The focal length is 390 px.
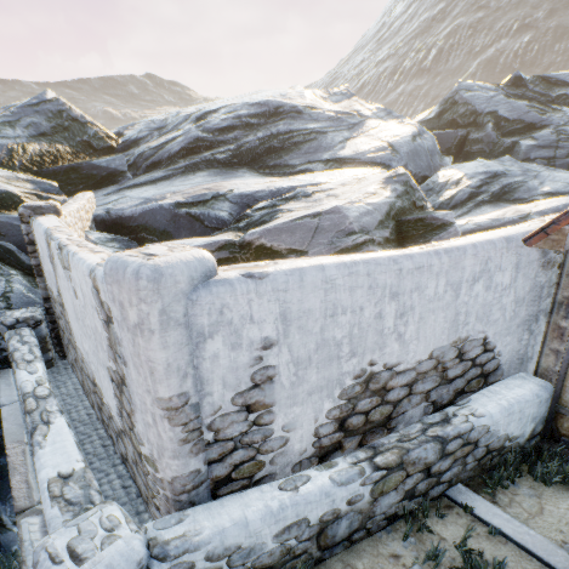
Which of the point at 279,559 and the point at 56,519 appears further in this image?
the point at 279,559

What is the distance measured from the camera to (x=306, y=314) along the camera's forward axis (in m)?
3.54

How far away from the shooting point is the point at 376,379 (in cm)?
422

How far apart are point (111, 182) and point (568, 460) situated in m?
16.3

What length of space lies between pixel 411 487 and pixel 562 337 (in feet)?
8.99

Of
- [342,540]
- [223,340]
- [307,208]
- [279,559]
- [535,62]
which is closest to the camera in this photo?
[223,340]

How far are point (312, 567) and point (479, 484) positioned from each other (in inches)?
95.3

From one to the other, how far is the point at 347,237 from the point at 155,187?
967cm

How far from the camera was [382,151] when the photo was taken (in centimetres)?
1560

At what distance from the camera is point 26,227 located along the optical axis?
729cm

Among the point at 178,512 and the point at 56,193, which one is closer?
the point at 178,512

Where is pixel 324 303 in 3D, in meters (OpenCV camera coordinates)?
(0.37, 0.19, 3.62)

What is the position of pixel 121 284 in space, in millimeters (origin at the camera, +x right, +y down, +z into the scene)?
(-1215, 9, 2871)

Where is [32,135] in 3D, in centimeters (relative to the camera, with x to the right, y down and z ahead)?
(-953, -557, 1489)

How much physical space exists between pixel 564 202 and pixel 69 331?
14.1 m

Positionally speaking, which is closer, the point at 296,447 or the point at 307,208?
the point at 296,447

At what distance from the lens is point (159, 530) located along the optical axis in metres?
3.13

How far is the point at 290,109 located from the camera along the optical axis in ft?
60.0

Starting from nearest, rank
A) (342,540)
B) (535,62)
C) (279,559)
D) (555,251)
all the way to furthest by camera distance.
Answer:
(279,559) < (342,540) < (555,251) < (535,62)

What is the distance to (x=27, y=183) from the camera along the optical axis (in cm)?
1079

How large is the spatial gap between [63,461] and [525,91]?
25606 mm

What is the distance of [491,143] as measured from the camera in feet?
65.0

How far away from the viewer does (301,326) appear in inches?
140
